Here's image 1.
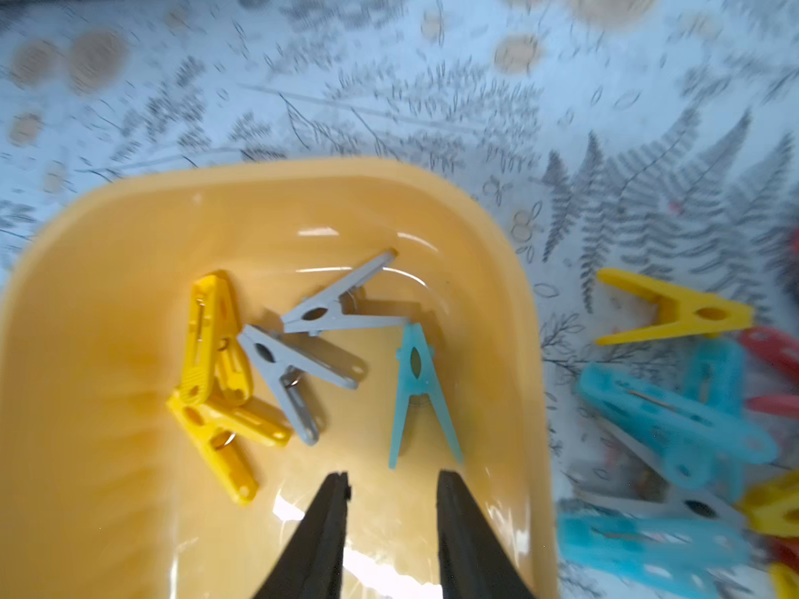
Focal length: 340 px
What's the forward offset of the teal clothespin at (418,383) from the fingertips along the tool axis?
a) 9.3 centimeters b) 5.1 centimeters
b)
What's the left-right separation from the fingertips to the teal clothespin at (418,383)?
1.1 centimeters to the right
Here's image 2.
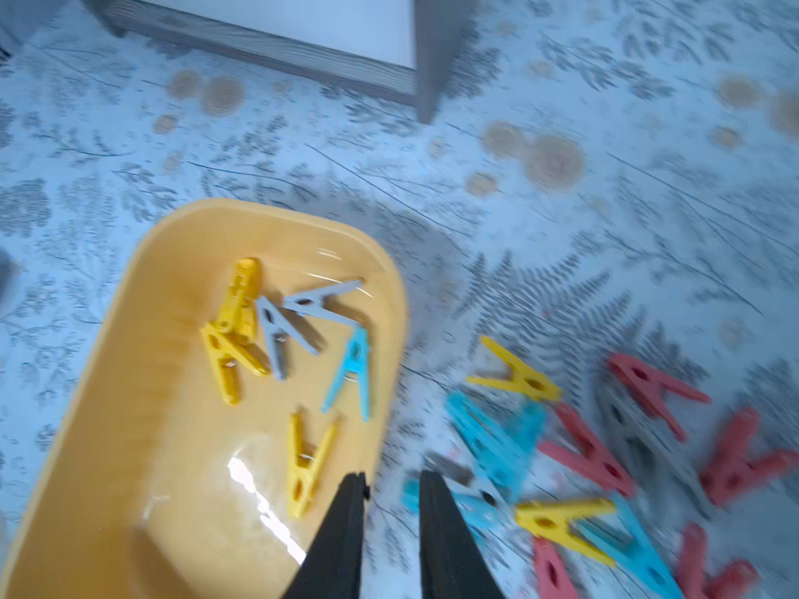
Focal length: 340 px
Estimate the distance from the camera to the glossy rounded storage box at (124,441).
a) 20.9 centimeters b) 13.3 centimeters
a)
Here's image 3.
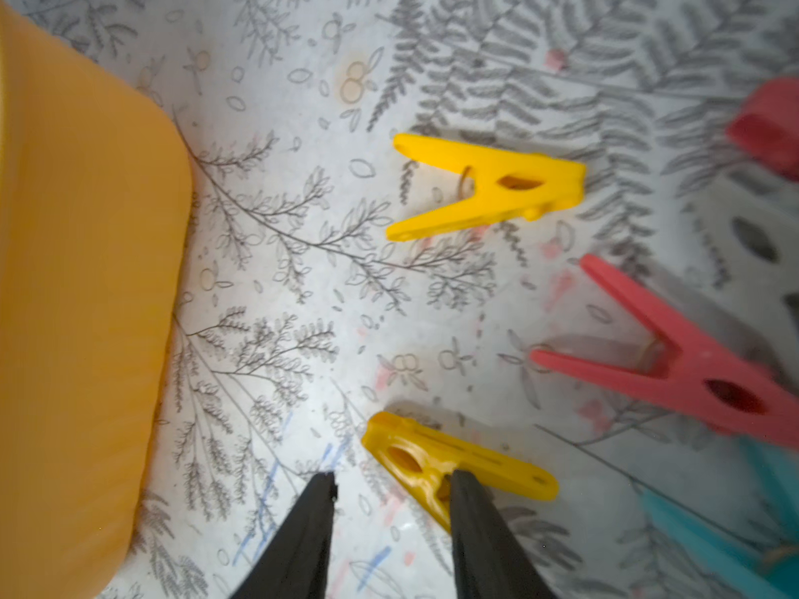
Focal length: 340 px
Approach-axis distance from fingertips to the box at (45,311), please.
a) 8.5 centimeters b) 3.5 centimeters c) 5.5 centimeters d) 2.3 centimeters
d)
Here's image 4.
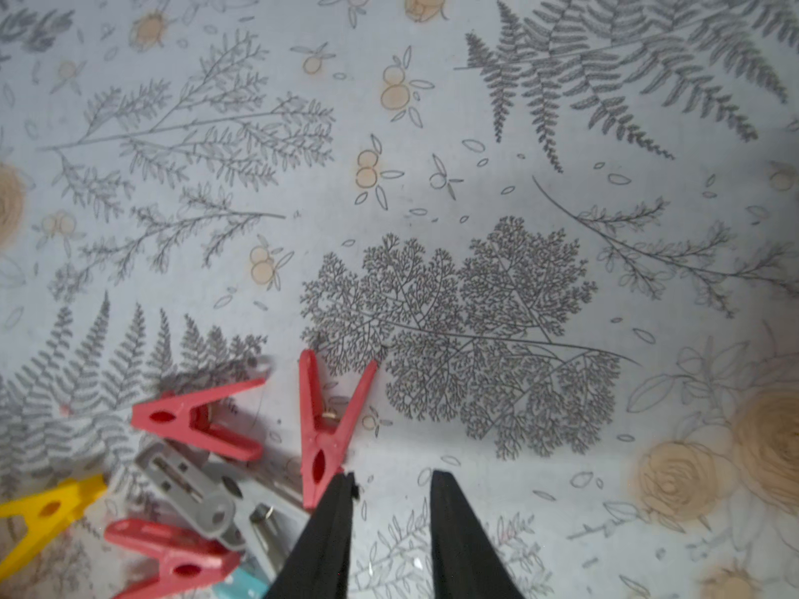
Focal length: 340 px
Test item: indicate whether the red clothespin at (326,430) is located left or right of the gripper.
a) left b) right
a)
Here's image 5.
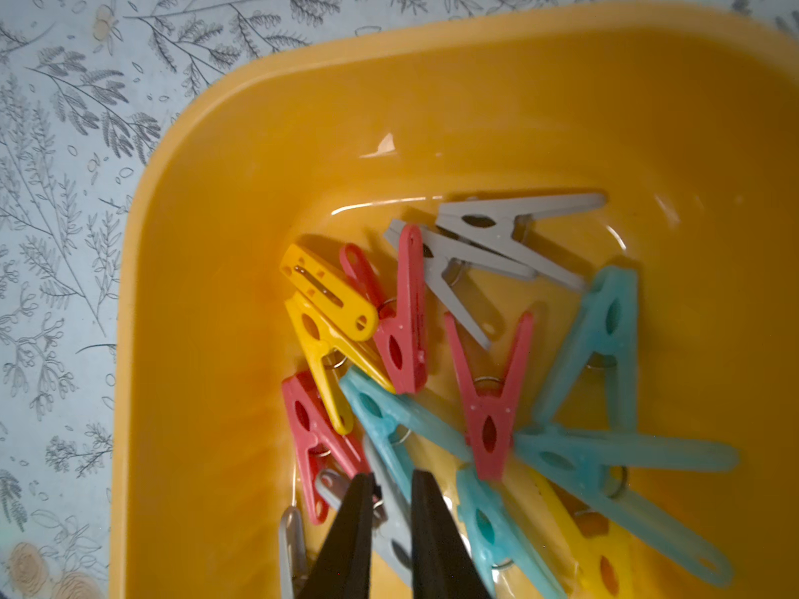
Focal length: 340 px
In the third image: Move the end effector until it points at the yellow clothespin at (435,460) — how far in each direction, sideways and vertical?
1.2 centimeters to the right, 0.3 centimeters up
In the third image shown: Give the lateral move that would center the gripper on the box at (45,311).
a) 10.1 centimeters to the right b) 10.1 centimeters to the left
b)
